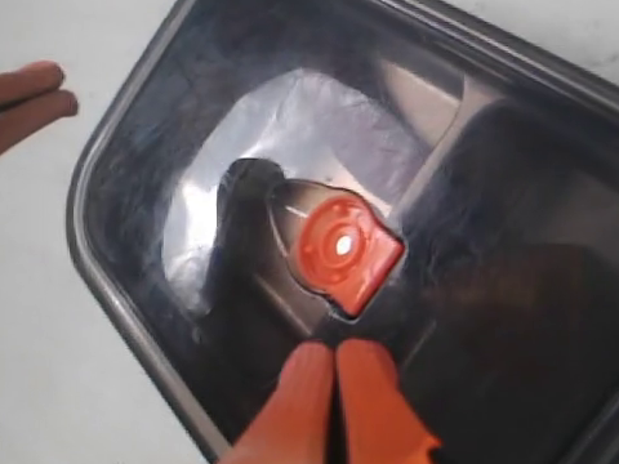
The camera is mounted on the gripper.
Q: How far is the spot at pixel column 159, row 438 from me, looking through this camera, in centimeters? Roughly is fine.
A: 33 centimeters
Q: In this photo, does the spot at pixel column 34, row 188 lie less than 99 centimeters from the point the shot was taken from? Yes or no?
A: Yes
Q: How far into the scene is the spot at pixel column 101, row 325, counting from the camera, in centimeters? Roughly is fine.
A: 38 centimeters
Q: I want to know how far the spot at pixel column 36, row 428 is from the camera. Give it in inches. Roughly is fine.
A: 16 inches
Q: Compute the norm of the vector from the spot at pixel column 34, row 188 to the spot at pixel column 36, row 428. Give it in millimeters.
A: 156 millimeters
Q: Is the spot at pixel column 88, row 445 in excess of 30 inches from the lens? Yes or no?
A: No
